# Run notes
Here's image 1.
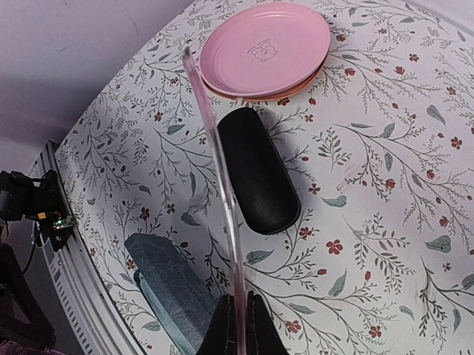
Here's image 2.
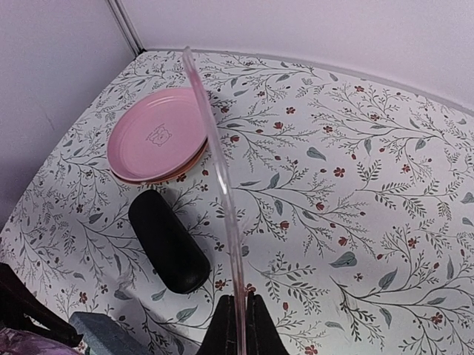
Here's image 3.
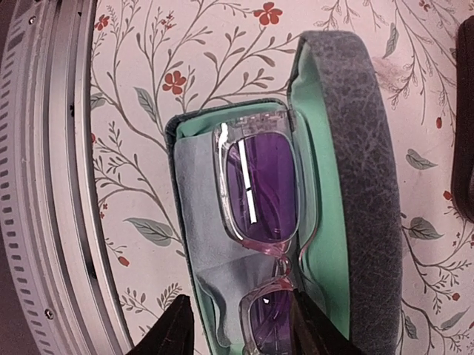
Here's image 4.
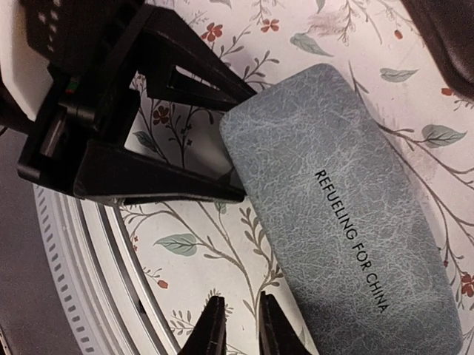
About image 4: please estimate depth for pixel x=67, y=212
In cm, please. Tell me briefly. 20.1cm or so.
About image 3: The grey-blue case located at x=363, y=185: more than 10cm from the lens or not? no
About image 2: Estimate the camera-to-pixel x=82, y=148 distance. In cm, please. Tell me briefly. 48.0cm, roughly.
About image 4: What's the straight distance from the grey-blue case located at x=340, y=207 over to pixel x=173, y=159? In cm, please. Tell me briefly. Roughly 11.4cm.
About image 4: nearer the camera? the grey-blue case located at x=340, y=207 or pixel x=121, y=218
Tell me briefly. The grey-blue case located at x=340, y=207 sits closer.
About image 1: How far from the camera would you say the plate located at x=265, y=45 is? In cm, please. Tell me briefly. Approximately 34.9cm.
